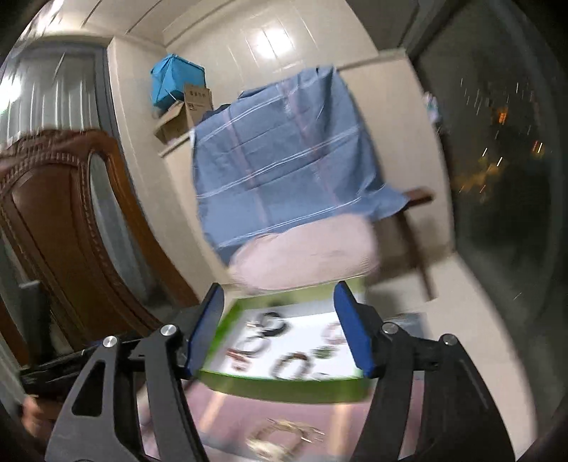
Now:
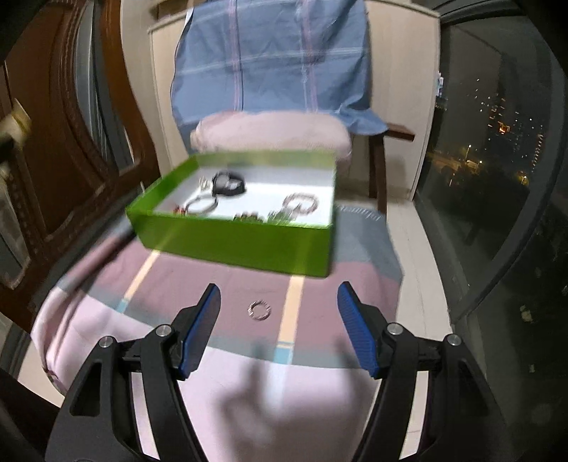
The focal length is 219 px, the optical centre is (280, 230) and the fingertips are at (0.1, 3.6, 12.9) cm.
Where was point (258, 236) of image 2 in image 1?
[304, 386]
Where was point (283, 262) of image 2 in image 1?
[327, 396]
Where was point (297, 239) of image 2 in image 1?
[336, 384]
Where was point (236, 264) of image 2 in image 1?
[289, 401]
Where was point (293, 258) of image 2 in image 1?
[334, 393]
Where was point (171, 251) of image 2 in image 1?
[234, 394]
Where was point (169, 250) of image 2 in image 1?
[232, 393]
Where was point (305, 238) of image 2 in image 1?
[344, 383]
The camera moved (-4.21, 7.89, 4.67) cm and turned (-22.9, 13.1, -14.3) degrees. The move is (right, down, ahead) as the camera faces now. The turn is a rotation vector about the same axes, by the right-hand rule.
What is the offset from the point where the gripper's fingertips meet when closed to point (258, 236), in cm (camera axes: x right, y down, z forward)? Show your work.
In image 1: (304, 386)
Lens distortion: too large to triangulate
Depth ≈ 21.4 cm
Right of the camera = (x - centre x) × depth / focal length = (258 - 280) × 21.4 / 219 = -2.1 cm
Down from the camera = (y - centre y) × depth / focal length = (236 - 230) × 21.4 / 219 = 0.6 cm
Offset = (right, down, depth) - fingertips = (-2.1, 0.6, 21.4) - (0.1, 3.6, 12.9) = (-2.2, -3.0, 8.5) cm
Between the fingers? no
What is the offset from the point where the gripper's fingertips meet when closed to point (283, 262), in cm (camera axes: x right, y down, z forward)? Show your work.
In image 1: (327, 396)
Lens distortion: too large to triangulate
Depth ≈ 23.2 cm
Right of the camera = (x - centre x) × depth / focal length = (283 - 280) × 23.2 / 219 = 0.3 cm
Down from the camera = (y - centre y) × depth / focal length = (262 - 230) × 23.2 / 219 = 3.4 cm
Offset = (right, down, depth) - fingertips = (0.3, 3.4, 23.2) - (0.1, 3.6, 12.9) = (0.2, -0.2, 10.3) cm
Between the fingers? no
